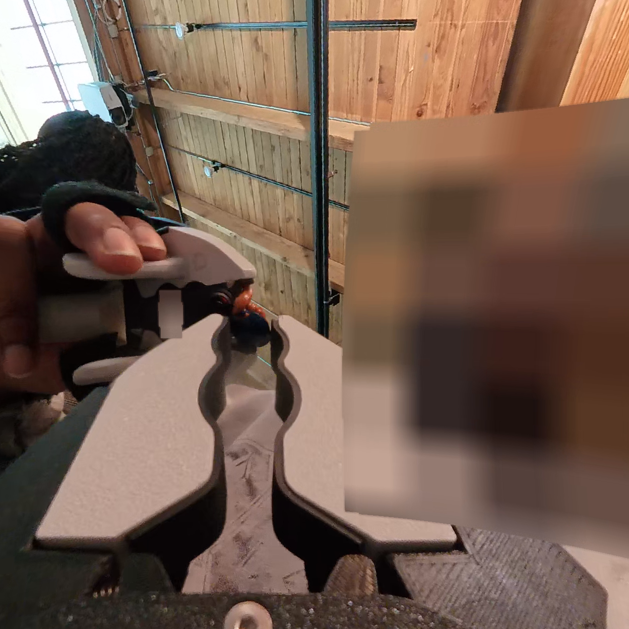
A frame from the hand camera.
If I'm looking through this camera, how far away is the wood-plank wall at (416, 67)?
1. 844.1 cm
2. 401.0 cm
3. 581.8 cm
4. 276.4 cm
4.
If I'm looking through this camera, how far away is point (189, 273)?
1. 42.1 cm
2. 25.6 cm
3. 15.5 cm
3.
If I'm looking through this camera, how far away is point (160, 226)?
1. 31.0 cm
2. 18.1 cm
2.
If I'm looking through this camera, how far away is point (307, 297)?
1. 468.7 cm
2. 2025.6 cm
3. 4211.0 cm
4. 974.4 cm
1.
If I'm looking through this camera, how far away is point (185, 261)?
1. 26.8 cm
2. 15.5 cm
2.
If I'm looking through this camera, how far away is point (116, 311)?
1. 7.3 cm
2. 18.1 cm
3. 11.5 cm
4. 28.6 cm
2.
